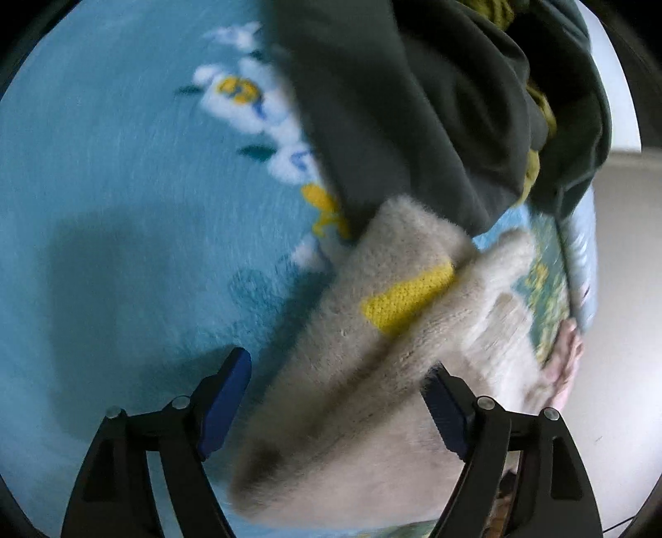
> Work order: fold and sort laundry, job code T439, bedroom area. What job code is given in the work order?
The job code in the work order is T439.
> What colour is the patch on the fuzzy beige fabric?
The patch on the fuzzy beige fabric is yellow.
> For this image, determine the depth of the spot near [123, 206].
0.084 meters.
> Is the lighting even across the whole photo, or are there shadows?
The lighting is uneven, with soft shadows falling across the blue fabric.
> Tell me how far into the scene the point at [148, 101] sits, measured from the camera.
0.078 meters.
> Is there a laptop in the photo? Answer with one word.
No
